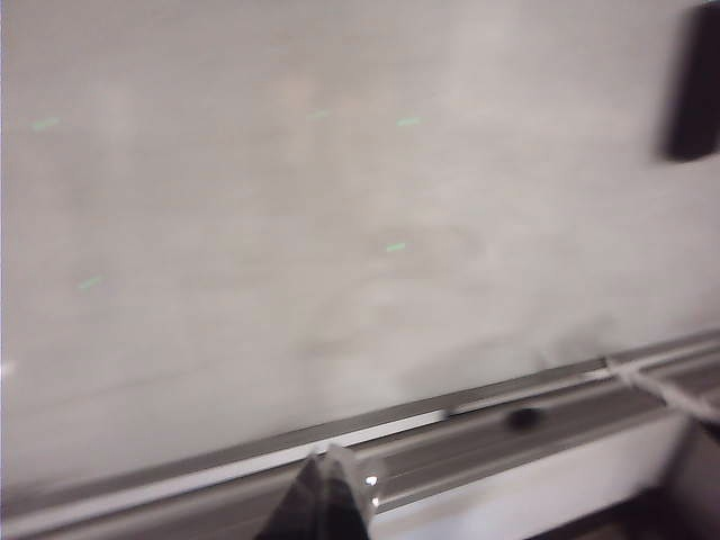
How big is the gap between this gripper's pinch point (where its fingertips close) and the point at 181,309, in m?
0.185

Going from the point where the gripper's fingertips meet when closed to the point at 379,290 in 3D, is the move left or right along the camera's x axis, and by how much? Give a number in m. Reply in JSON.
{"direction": "right", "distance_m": 0.029}

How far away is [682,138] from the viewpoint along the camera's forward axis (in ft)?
1.502

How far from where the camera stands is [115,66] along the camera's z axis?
27.0 cm

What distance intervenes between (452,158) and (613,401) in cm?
38.4

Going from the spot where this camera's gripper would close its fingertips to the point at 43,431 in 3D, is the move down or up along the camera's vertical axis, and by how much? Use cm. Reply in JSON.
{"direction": "down", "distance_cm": 2.7}

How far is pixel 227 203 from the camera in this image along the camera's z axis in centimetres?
33.0

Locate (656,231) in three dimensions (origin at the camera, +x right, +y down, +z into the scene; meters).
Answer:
(0.291, -0.042, 0.516)

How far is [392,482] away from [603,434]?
24.2 cm

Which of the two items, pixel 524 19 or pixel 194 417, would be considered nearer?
pixel 524 19

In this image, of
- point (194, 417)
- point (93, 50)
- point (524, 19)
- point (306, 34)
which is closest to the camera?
point (93, 50)

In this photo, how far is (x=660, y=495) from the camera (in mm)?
1552

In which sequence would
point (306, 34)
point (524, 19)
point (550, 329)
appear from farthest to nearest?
point (550, 329) > point (524, 19) > point (306, 34)

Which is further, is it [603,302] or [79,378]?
[603,302]

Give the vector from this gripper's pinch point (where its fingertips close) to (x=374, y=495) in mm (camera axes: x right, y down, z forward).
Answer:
(24, 113, 234)

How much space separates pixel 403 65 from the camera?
33.0 cm

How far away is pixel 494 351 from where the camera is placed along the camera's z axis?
514 millimetres

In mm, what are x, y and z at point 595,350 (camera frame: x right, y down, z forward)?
(261, 89, 586)

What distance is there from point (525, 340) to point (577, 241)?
0.115 m

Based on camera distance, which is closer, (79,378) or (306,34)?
(306,34)

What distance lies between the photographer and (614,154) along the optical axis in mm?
440

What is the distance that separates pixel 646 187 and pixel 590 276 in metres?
0.097

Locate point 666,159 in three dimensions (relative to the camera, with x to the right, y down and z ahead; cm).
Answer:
(27.3, -10.3, 46.7)

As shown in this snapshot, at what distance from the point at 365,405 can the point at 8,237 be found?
12.21 inches

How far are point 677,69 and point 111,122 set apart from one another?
0.426 meters

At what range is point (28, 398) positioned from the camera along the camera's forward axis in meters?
0.342

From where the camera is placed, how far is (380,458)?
0.490 meters
